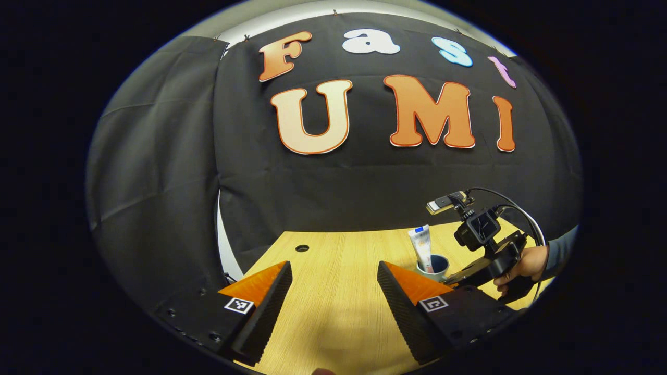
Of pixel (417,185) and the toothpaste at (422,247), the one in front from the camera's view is the toothpaste at (422,247).
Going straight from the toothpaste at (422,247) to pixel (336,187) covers 46 cm.
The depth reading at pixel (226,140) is 67 cm.
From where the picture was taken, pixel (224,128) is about 66 cm away.
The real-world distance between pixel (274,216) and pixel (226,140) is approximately 50 cm.
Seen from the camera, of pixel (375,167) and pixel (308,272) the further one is pixel (375,167).
